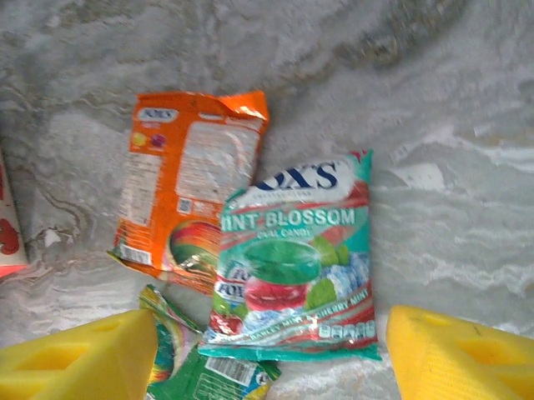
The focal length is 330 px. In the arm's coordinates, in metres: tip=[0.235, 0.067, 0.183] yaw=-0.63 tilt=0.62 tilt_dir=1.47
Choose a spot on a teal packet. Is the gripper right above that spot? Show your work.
Teal packet: pixel (293, 258)
Going straight down, the gripper lands at: (338, 267)
Gap right in the image ≈ -0.028 m
Gap up in the image ≈ 0.007 m
Image right, in the arm's axes = (cos(yaw), sin(yaw)) = (cos(-0.63), sin(-0.63)) = (0.808, -0.589)
Image up, in the arm's axes = (-sin(yaw), cos(yaw)) = (0.589, 0.808)
Move = gap right × image right + gap up × image up = -0.028 × (0.808, -0.589) + 0.007 × (0.589, 0.808) = (-0.019, 0.022) m
New position = tip + move = (0.235, 0.067) + (-0.019, 0.022) = (0.216, 0.089) m
Distance to move = √((-0.019)² + 0.022²) = 0.029 m
Lined up (within 0.02 m)? 0.029 ≥ 0.02, so no
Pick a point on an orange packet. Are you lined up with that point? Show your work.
Orange packet: pixel (183, 175)
Going straight down, the gripper lands at: (338, 267)
Gap right in the image ≈ -0.120 m
Gap up in the image ≈ 0.071 m
Image right, in the arm's axes = (cos(yaw), sin(yaw)) = (cos(-0.63), sin(-0.63)) = (0.808, -0.589)
Image up, in the arm's axes = (-sin(yaw), cos(yaw)) = (0.589, 0.808)
Move = gap right × image right + gap up × image up = -0.120 × (0.808, -0.589) + 0.071 × (0.589, 0.808) = (-0.055, 0.128) m
New position = tip + move = (0.235, 0.067) + (-0.055, 0.128) = (0.180, 0.195) m
Distance to move = √((-0.055)² + 0.128²) = 0.139 m
Lined up (within 0.02 m)? 0.139 ≥ 0.02, so no
